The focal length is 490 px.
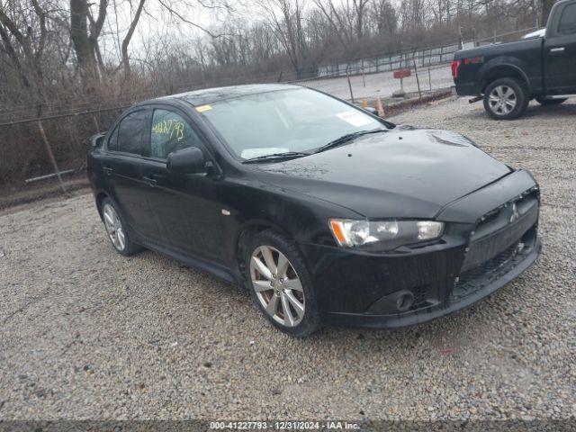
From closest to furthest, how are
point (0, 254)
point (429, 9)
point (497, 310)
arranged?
point (497, 310), point (0, 254), point (429, 9)

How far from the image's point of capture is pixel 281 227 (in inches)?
120

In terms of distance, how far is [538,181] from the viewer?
5.85m

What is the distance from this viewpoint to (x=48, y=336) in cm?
397

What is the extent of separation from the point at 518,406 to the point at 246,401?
4.75ft

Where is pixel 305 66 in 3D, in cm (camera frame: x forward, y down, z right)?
(4972, -1532, 179)

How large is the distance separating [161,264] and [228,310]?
1574mm

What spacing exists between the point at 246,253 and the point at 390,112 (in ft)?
36.7

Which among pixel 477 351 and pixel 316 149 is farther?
pixel 316 149

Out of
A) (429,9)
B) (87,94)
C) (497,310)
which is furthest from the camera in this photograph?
(429,9)

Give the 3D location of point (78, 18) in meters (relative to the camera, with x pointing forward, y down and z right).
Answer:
(15.95, -6.48, -6.86)

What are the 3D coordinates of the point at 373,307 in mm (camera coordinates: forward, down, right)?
(2781, 522, 486)

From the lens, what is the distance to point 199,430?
2629 millimetres

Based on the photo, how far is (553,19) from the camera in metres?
8.52

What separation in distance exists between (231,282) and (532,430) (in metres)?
2.20

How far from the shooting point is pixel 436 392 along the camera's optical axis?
2621mm

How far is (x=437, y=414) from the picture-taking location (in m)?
2.48

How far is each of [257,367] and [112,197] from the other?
3042 mm

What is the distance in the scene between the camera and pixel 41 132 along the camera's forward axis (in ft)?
31.0

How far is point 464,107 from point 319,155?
987cm

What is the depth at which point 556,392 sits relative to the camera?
2.48 meters

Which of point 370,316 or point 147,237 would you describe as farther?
point 147,237
